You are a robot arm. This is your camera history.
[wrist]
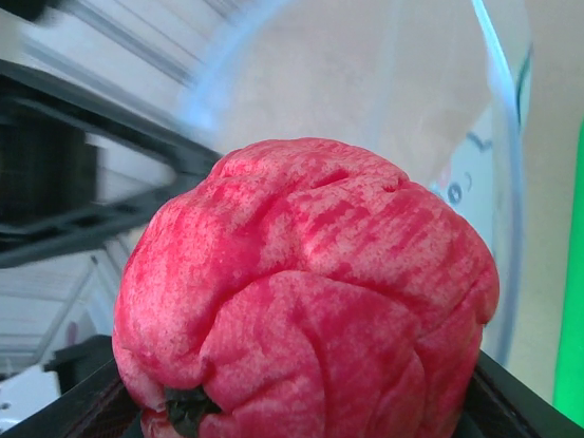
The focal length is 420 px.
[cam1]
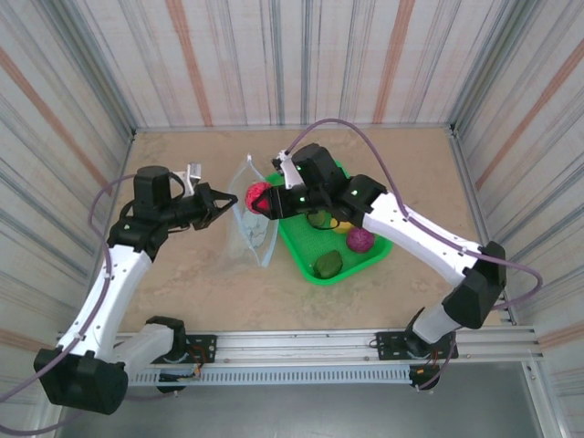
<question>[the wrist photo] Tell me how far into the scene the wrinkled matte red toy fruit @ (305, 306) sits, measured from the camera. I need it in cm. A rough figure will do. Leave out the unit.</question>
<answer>7</answer>
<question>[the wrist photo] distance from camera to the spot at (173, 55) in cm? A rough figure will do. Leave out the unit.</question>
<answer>60</answer>
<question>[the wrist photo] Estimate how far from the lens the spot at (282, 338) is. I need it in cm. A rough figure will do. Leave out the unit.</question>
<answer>6</answer>
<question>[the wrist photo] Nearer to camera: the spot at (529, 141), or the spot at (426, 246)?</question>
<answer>spot at (426, 246)</answer>
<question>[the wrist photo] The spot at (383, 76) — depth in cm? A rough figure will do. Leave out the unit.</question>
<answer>43</answer>
